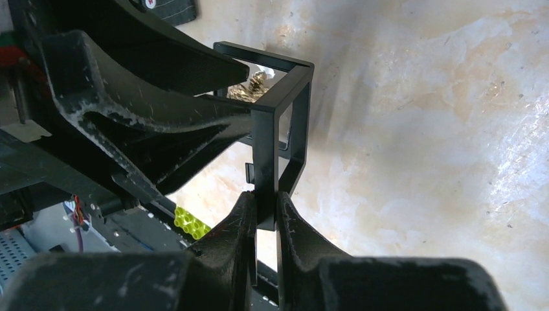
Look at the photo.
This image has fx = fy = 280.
For my depth test, please say which of pixel x=153, y=80 and pixel x=87, y=89 is the farther object.
=> Pixel x=153, y=80.
For my depth test, please say which of pixel x=504, y=143 and pixel x=410, y=168 is the farther object.
=> Pixel x=410, y=168.
In this picture, how far from the camera is pixel x=234, y=106? A rough figure will do.
=> 6 in.
